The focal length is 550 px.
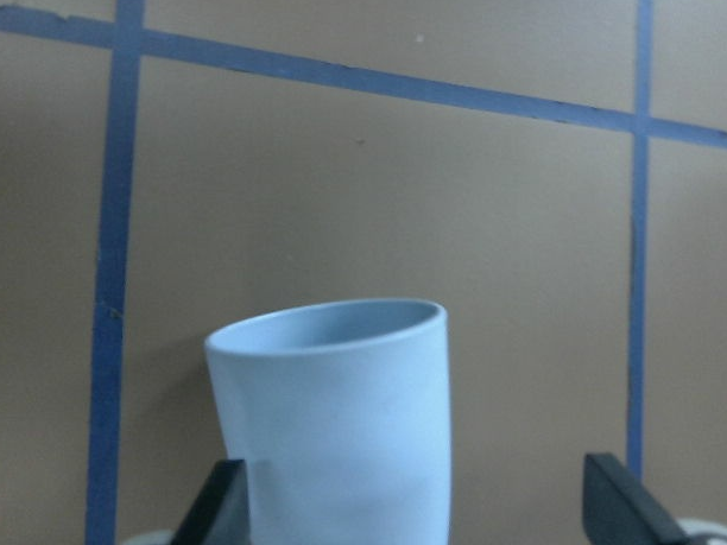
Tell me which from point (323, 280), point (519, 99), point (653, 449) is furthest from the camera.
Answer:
point (653, 449)

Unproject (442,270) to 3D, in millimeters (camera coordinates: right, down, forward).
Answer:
(34, -1, 240)

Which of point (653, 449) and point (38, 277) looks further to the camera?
point (653, 449)

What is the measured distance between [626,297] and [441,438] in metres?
0.15

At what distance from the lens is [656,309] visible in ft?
0.91

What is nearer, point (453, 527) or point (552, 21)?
point (453, 527)

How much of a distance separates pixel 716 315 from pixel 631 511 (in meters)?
0.22

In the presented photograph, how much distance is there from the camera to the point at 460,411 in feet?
0.79

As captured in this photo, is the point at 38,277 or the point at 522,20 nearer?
the point at 38,277

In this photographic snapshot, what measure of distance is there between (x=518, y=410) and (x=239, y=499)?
15.2cm

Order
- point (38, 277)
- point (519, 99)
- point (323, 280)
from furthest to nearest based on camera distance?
point (519, 99) → point (323, 280) → point (38, 277)

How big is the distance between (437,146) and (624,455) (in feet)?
0.58

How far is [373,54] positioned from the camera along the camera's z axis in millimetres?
231

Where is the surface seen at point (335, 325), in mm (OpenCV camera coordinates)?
(-11, 20, 209)

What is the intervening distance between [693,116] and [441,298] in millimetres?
175

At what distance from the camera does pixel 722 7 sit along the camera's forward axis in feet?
0.97

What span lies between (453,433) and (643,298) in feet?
0.40

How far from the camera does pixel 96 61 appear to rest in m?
0.20

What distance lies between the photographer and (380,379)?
153 mm

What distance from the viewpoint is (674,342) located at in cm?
28.0

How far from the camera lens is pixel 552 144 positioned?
259 mm

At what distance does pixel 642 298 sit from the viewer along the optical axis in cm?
27.4

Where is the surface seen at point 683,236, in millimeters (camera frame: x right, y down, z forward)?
(166, -19, 284)
